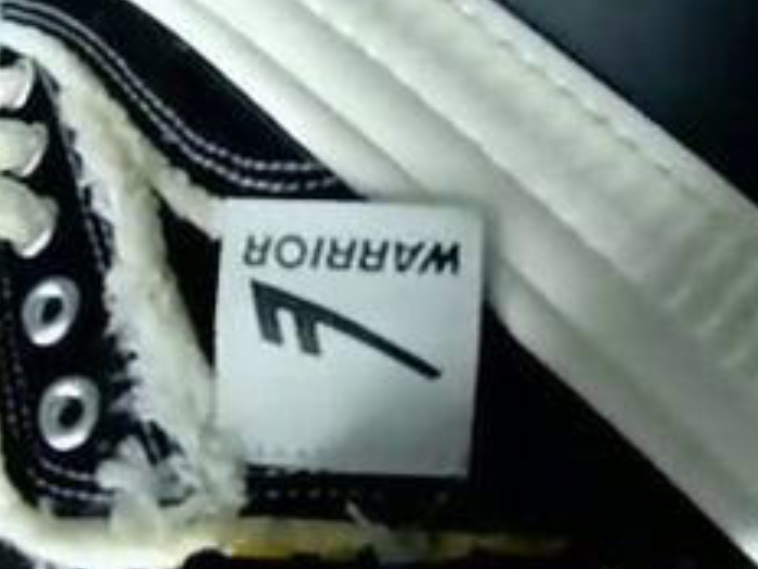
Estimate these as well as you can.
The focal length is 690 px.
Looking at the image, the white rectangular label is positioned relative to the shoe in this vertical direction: down.
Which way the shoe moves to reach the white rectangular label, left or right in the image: right.
